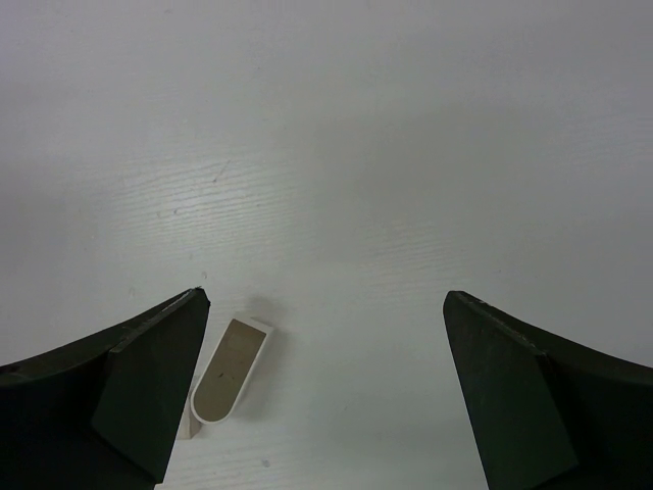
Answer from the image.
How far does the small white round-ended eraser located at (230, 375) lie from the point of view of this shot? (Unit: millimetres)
235
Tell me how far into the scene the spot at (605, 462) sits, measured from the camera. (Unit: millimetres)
65
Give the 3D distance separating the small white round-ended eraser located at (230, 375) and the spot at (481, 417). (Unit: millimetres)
159
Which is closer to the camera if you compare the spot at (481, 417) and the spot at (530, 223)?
spot at (481, 417)
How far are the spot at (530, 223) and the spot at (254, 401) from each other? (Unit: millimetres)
222
